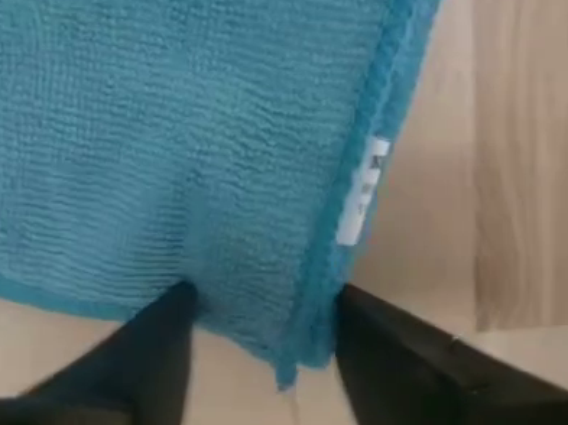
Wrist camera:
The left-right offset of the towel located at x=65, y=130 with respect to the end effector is 40 mm left.
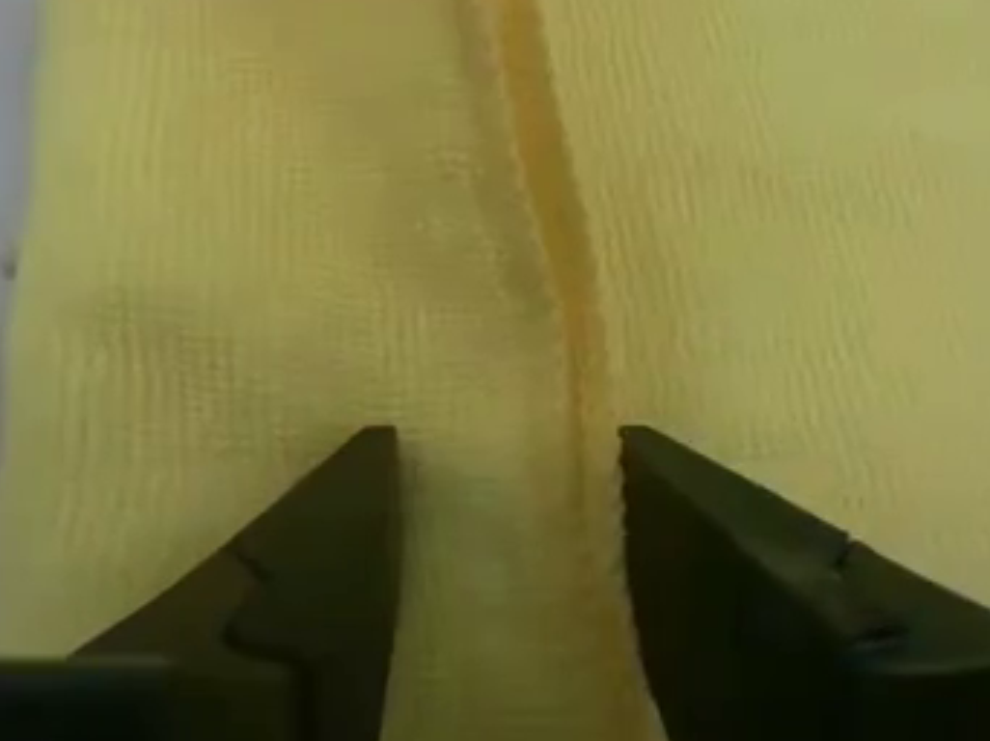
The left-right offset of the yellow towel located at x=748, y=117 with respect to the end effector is 37 mm right.
